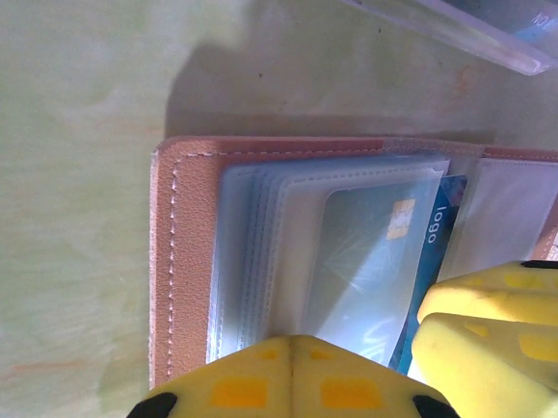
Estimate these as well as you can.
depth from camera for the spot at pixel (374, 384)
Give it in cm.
6.7 cm
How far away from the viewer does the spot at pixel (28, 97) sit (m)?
0.057 m
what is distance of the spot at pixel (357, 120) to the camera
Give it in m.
0.094 m
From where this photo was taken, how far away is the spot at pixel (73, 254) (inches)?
2.7 in
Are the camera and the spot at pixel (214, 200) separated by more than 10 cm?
No
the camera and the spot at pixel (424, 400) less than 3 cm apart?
No
